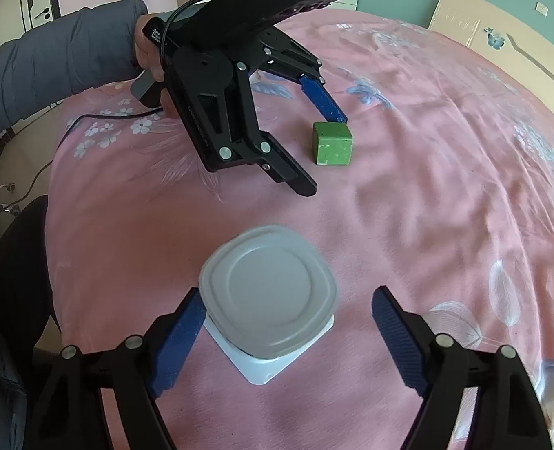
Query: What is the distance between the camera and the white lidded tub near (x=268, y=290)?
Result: About 8.2 cm.
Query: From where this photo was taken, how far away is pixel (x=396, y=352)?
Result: About 8.1 cm.
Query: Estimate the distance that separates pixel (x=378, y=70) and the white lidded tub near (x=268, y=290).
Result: About 43.6 cm.
